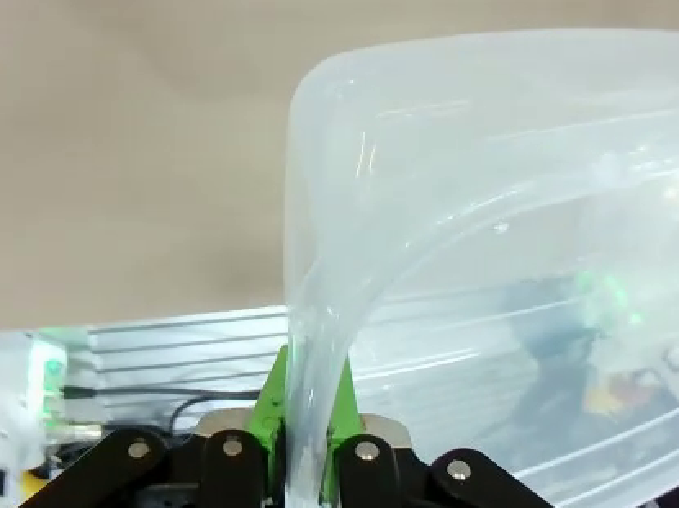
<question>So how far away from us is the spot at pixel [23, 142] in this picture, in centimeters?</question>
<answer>Around 29.0 centimeters.</answer>
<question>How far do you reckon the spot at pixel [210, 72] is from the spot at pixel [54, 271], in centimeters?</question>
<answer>That's roughly 16.2 centimeters.</answer>
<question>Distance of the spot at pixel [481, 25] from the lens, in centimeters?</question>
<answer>Looks like 33.4 centimeters.</answer>
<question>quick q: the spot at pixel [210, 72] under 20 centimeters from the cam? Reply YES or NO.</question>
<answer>NO</answer>
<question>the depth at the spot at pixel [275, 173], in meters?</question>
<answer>Roughly 0.354 meters from the viewpoint.</answer>
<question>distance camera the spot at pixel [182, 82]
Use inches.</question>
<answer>Close to 11.8 inches.</answer>
